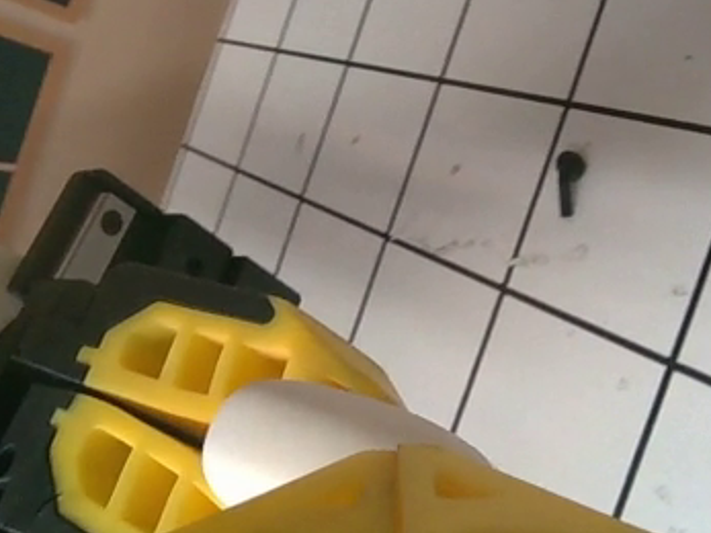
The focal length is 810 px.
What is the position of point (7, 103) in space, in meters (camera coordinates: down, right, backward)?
(-0.143, -0.305, -0.705)

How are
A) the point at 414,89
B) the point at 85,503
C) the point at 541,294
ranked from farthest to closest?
the point at 414,89
the point at 541,294
the point at 85,503

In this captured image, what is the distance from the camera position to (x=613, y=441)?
35.5 centimetres

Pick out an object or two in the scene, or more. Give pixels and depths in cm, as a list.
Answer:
- earbud (566, 177): 38.8 cm
- case (289, 435): 11.3 cm

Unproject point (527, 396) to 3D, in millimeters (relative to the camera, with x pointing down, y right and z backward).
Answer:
(62, 83, -393)

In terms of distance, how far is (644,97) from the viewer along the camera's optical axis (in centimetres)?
37.0

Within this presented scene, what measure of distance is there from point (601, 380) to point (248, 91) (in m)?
0.401

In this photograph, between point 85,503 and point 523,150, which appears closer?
point 85,503

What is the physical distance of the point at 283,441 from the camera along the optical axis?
113 millimetres

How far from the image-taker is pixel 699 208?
34.0 cm

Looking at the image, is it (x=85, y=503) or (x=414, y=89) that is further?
(x=414, y=89)

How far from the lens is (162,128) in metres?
0.770

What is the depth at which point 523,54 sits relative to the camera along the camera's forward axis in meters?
0.433

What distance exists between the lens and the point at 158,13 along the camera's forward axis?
29.57 inches

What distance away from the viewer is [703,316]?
1.087ft

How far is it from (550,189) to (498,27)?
0.109 m

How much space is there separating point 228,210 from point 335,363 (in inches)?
20.27

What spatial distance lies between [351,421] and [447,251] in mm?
344
